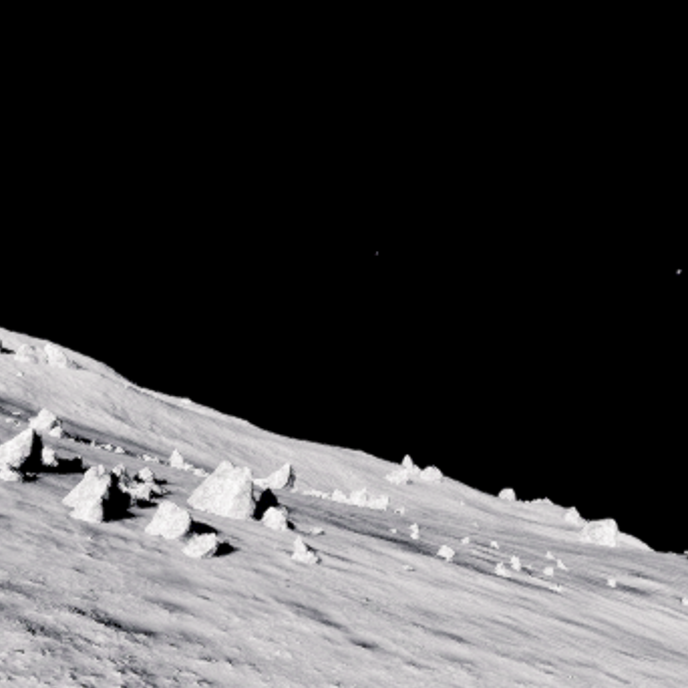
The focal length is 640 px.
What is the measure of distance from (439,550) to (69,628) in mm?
11681

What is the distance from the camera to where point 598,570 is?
20152 millimetres

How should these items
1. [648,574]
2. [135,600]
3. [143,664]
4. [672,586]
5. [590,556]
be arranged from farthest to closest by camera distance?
[590,556]
[648,574]
[672,586]
[135,600]
[143,664]

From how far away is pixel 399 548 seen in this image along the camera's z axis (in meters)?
15.8

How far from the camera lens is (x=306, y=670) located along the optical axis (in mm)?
6419

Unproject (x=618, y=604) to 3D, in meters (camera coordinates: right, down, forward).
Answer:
(7.20, 6.90, 15.37)

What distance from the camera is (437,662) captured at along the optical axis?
7681 millimetres

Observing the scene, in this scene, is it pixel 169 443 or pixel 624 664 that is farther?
pixel 169 443

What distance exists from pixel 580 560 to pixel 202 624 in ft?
59.6

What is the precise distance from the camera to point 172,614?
23.6ft

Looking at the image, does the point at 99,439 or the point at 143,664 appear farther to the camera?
the point at 99,439

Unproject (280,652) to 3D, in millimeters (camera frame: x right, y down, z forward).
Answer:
(-667, 3396, 6765)

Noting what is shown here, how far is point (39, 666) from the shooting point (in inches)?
205

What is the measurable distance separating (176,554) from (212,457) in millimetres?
60963

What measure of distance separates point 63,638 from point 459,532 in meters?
19.5

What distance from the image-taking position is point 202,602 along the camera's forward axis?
312 inches

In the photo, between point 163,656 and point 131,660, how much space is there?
13.4 inches

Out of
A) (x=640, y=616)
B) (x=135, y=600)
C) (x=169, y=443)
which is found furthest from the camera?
(x=169, y=443)

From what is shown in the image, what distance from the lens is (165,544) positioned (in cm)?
1055

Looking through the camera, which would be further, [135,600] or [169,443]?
[169,443]

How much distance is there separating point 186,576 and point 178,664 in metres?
3.17

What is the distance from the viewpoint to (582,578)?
17.9m

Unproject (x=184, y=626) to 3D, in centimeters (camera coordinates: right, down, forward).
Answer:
(-169, 310, 688)
